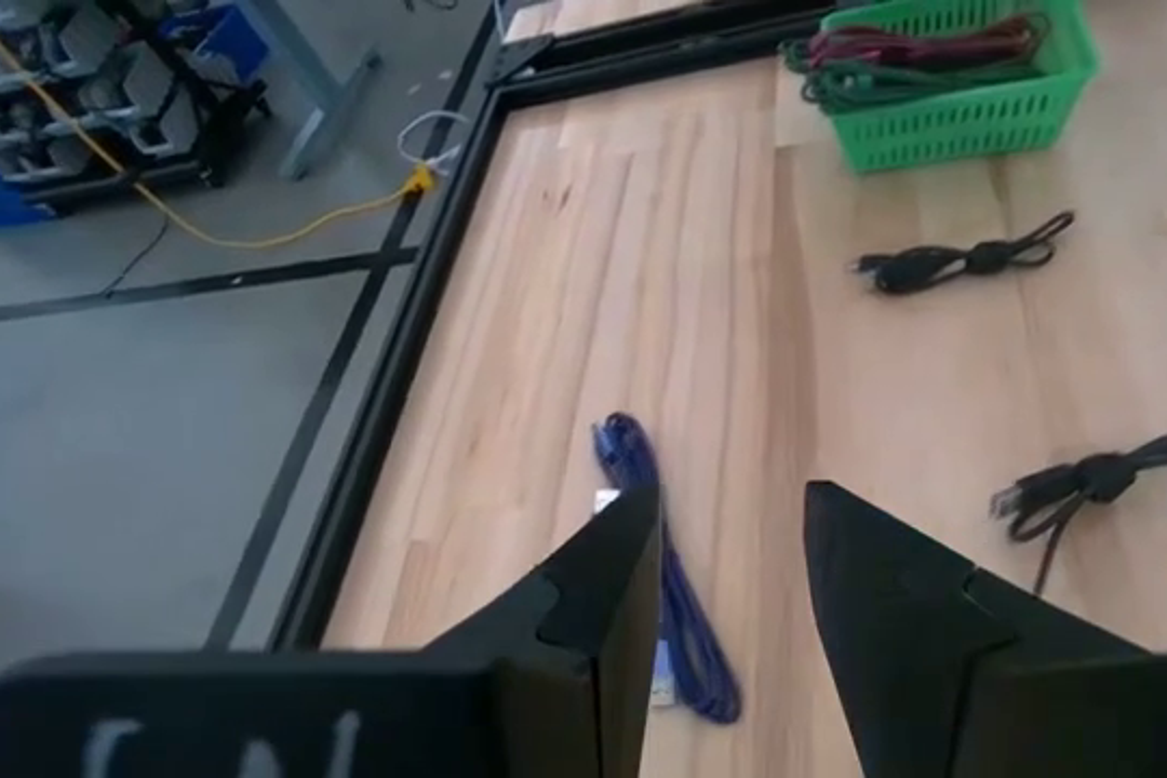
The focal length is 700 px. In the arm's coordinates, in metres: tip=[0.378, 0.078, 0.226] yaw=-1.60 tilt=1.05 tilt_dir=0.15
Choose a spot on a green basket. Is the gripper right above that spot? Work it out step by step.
Green basket: at (951, 87)
Going straight down, the gripper lands: below the image
Gap right in the image ≈ 0.115 m
Gap up in the image ≈ 0.349 m
Image right, in the arm's axes = (cos(yaw), sin(yaw)) = (cos(-1.60), sin(-1.60)) = (-0.029, -1.000)
Image up, in the arm's axes = (-sin(yaw), cos(yaw)) = (1.000, -0.029)
Move = gap right · image right + gap up · image up = 0.115 · (-0.029, -1.000) + 0.349 · (1.000, -0.029) = (0.346, -0.125) m
New position = tip + move = (0.378, 0.078) + (0.346, -0.125) = (0.724, -0.047) m
Distance to move = √(0.346² + (-0.125)²) = 0.368 m
Lined up (within 0.02 m)? 0.368 ≥ 0.02, so no
